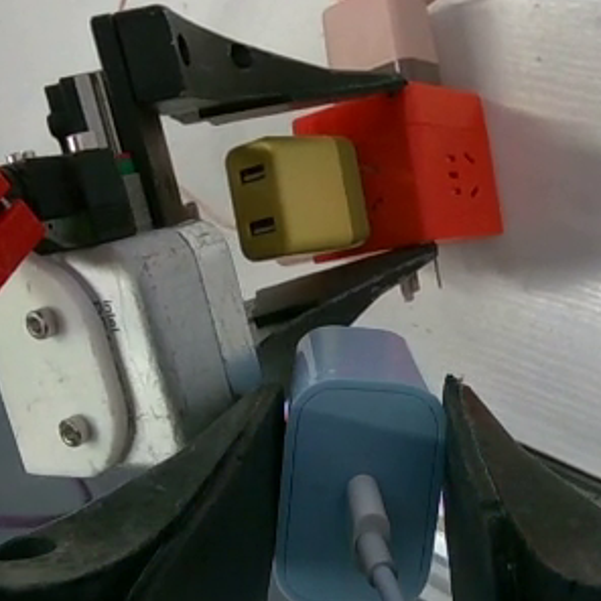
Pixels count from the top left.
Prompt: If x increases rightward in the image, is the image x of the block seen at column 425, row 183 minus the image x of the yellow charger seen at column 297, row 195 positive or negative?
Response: positive

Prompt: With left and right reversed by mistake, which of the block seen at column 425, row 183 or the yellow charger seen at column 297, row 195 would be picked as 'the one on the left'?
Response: the block

